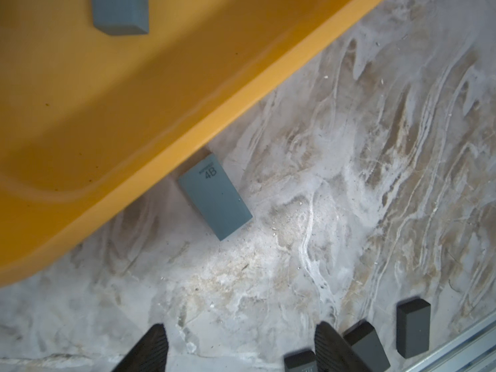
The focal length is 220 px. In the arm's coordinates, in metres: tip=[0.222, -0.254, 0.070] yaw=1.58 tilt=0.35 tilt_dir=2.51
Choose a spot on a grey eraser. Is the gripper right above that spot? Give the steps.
Grey eraser: pixel (214, 197)
Going straight down, the gripper lands at: (223, 269)
Offset right in the image ≈ -0.006 m
Offset up in the image ≈ 0.048 m
Image right, in the arm's axes = (cos(yaw), sin(yaw)) = (cos(1.58), sin(1.58)) = (-0.009, 1.000)
Image up, in the arm's axes = (-sin(yaw), cos(yaw)) = (-1.000, -0.009)
Move = offset right × image right + offset up × image up = -0.006 × (-0.009, 1.000) + 0.048 × (-1.000, -0.009) = (-0.048, -0.006) m
Target = tip + move = (0.222, -0.254) + (-0.048, -0.006) = (0.174, -0.260) m
Length of the move = √((-0.048)² + (-0.006)²) = 0.048 m
Lined up (within 0.02 m)? 0.048 ≥ 0.02, so no
